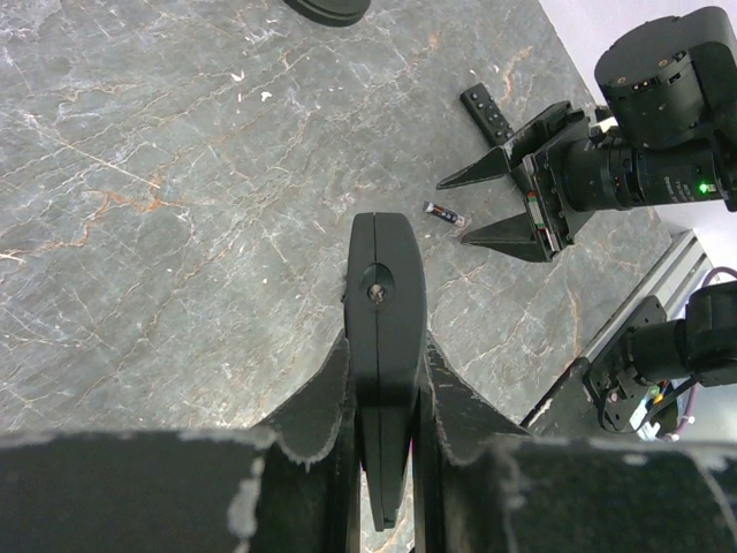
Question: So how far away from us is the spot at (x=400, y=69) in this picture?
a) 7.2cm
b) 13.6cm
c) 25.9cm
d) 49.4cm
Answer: d)

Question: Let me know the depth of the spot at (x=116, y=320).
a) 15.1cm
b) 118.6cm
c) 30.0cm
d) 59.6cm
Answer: c)

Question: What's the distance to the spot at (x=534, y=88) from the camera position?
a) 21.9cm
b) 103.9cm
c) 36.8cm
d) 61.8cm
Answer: d)

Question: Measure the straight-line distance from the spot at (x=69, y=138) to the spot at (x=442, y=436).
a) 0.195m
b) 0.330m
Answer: b)

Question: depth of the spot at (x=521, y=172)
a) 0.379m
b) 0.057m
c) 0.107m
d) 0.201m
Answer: a)

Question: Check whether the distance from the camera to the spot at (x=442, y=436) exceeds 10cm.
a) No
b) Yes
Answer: a)

